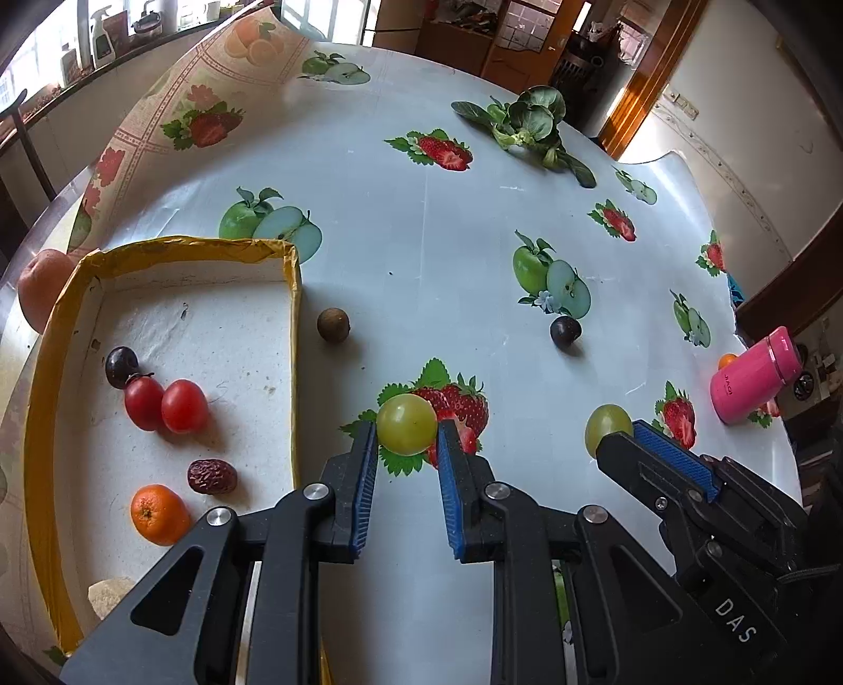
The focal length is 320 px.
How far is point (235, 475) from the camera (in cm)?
15.0
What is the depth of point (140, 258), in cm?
17.0
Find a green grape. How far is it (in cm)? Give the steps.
Location: (407, 424)
Edges: (376, 422), (437, 428)
Apparent size = √((437 - 376)² + (428 - 422)²) = 61 px
Real size ≈ 2.3 cm
Depth = focal length · real size / apparent size = 320 · 2.3 / 61 = 12.1 cm
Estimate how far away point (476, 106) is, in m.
0.341
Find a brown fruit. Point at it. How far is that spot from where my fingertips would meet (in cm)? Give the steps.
Where the fingertips would meet: pixel (404, 429), depth ≈ 13.1 cm
Brown fruit: pixel (333, 324), depth ≈ 19.5 cm
Forward = object depth - fingertip depth = 19.5 - 13.1 = 6.4 cm
Right of the fingertips ≈ -4.4 cm
Down from the fingertips ≈ -4.7 cm
Straight-line distance = √(forward² + right² + down²) = √(6.4² + (-4.4)² + (-4.7)²) = 9.1 cm
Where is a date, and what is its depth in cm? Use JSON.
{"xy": [212, 477], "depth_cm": 13.9}
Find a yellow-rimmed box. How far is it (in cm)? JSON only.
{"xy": [293, 337], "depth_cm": 16.1}
